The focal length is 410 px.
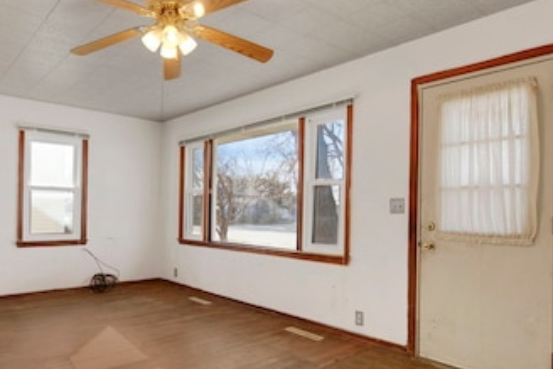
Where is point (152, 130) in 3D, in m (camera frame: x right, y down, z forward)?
(-2.04, -0.86, 6.39)

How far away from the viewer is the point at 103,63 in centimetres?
382

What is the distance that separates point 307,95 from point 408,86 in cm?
112

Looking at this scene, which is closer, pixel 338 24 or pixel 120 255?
pixel 338 24

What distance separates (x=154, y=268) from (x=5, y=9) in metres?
4.43

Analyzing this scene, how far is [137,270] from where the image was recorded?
6.09 metres

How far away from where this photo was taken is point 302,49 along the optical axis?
371cm

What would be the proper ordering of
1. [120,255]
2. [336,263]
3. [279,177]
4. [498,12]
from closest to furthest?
1. [498,12]
2. [336,263]
3. [279,177]
4. [120,255]

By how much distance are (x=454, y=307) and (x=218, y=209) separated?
10.8ft

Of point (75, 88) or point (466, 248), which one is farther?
point (75, 88)

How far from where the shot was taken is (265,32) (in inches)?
130

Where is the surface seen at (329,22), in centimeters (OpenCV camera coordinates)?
(36, -121, 319)

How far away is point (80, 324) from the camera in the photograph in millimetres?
3857

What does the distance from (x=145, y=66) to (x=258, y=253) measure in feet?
7.98

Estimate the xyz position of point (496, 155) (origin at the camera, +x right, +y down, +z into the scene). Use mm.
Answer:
(1522, -191, 3112)

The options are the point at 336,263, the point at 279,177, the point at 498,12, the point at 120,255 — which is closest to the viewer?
the point at 498,12

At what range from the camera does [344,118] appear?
4.12 m

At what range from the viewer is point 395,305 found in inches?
140

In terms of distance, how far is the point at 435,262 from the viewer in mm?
3356

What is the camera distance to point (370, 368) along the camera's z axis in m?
3.14

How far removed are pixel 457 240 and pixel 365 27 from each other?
1.78 meters

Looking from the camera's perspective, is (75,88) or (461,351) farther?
(75,88)

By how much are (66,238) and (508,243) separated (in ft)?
16.7
